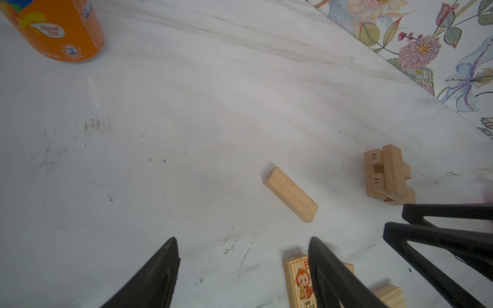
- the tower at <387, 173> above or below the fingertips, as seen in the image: above
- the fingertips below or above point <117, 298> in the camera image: above
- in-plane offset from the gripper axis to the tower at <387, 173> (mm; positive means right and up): [224, -64]
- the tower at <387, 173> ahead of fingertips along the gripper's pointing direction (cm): 16
